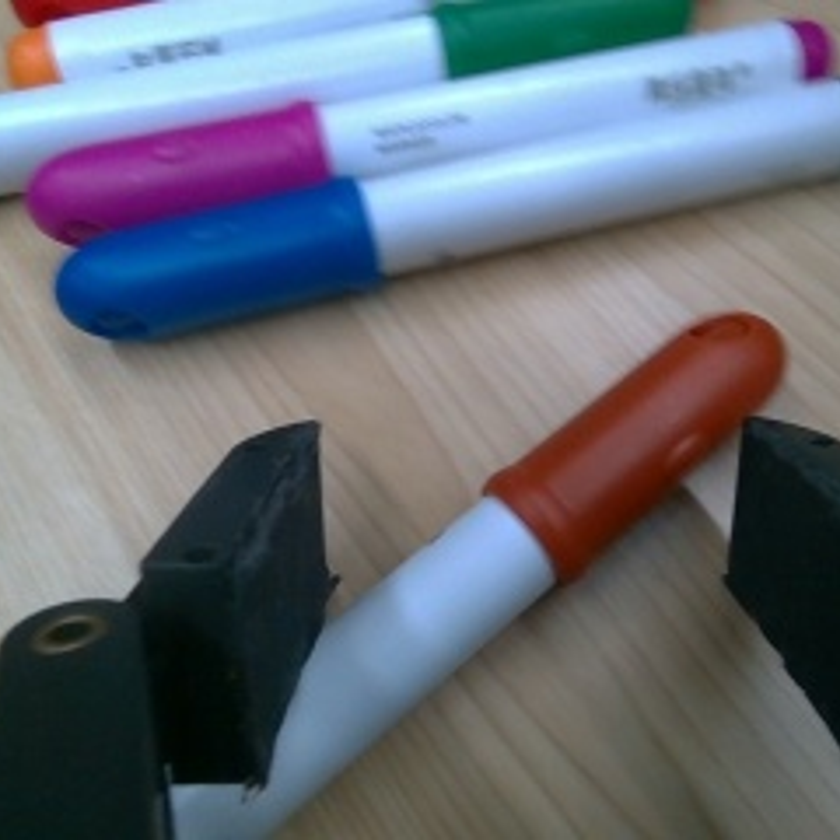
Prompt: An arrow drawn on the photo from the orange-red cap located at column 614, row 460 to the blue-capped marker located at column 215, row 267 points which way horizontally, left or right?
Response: left

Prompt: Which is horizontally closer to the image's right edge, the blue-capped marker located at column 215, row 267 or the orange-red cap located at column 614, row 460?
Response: the orange-red cap

